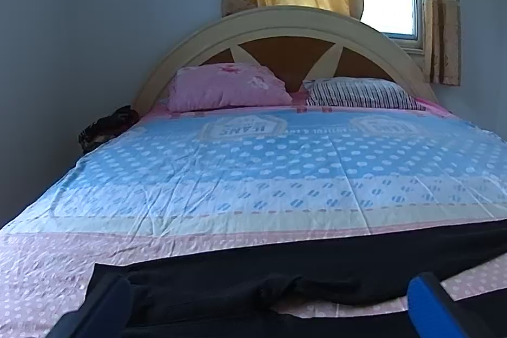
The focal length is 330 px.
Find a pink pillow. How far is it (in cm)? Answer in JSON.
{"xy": [209, 86], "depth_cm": 152.3}
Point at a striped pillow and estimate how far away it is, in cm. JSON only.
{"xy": [341, 91], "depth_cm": 165.3}
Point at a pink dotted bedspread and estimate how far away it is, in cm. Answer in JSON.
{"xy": [32, 274], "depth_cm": 43.7}
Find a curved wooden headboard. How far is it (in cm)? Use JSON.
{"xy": [299, 42], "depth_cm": 183.1}
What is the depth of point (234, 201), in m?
0.684
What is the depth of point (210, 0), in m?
1.771
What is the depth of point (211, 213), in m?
0.638
